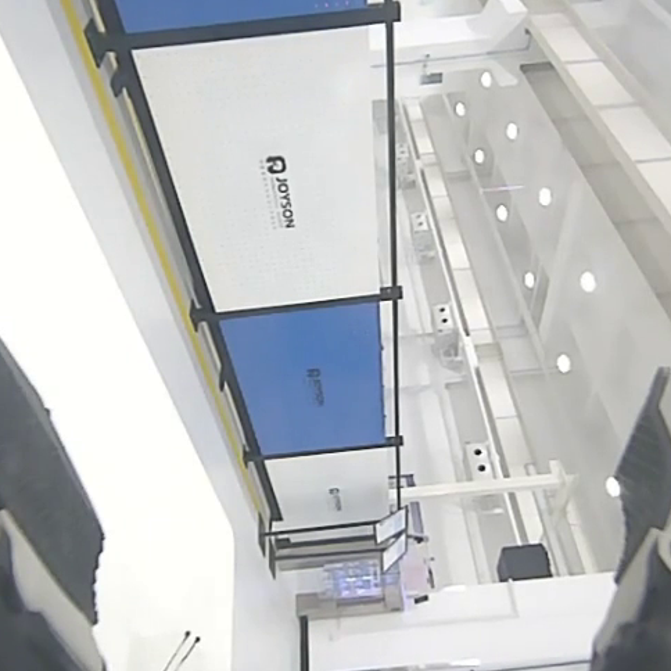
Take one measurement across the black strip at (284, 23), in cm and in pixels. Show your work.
True span ≈ 100.4 cm
Edges: (107, 44), (400, 10)
Span in the image = √((400 - 107)² + (44 - 10)²) = 295 px
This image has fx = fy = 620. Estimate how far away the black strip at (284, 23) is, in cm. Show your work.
Distance from the camera = focal length × true span / span in the image = 620 × 100.4 / 295 = 211.0 cm
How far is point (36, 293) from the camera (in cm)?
44.5
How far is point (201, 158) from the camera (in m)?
2.234
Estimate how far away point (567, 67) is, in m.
4.754
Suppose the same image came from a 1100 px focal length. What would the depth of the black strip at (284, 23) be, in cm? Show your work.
Distance from the camera = focal length × true span / span in the image = 1100 × 100.4 / 295 = 374.4 cm
